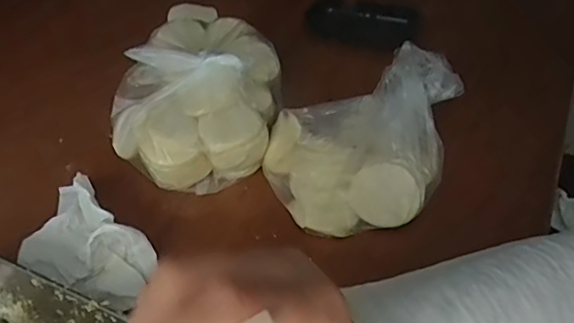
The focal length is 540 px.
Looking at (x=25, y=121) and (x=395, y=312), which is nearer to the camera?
(x=395, y=312)

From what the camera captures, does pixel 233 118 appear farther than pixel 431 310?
Yes

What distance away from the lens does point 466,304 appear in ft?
0.85

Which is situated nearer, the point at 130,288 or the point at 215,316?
the point at 215,316

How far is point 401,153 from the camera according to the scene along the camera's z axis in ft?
1.22

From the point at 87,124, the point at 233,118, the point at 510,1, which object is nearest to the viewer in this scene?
the point at 233,118

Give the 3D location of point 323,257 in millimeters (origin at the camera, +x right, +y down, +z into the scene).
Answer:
(26, 68, 379)

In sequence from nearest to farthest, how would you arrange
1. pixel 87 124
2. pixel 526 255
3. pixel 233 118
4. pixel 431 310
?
pixel 431 310 < pixel 526 255 < pixel 233 118 < pixel 87 124

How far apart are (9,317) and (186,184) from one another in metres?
0.15

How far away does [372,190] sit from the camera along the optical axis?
372 millimetres

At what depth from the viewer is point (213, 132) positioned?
1.310ft

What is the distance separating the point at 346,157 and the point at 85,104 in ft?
0.91

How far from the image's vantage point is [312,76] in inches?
22.37

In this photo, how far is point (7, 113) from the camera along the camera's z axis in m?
0.53

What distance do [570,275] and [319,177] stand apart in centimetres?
16.9

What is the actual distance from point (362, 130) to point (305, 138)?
0.05m

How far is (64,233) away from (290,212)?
0.539 feet

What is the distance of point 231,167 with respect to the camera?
40.5cm

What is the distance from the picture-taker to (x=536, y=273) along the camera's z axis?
27.7 centimetres

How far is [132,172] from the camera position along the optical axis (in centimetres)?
44.0

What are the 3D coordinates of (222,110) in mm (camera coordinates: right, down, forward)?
(-49, -38, 407)

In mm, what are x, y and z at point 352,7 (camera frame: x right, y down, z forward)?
(70, -163, 567)

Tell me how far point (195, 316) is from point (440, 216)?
13.51 inches
